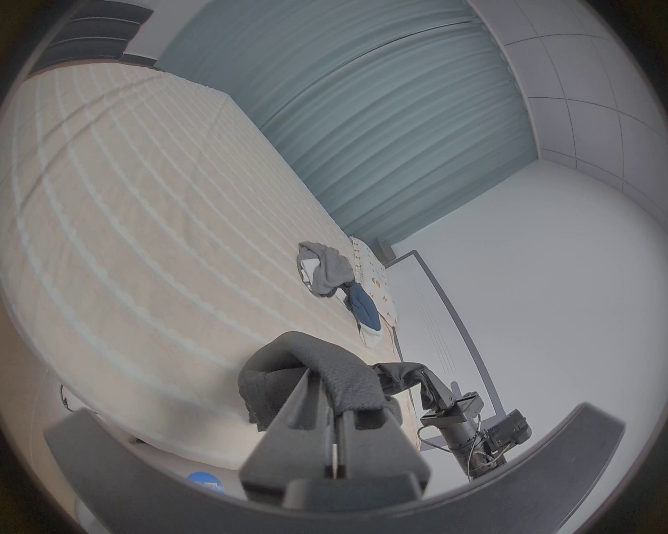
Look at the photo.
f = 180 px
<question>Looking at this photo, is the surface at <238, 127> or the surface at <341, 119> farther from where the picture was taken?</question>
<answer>the surface at <341, 119></answer>
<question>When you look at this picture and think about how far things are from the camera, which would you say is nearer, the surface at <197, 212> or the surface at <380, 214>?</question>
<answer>the surface at <197, 212></answer>
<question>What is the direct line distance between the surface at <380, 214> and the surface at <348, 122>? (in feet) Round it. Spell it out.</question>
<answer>three feet</answer>
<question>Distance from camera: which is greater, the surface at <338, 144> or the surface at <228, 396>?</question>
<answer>the surface at <338, 144></answer>
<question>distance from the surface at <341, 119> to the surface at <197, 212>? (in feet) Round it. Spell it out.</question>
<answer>five feet</answer>
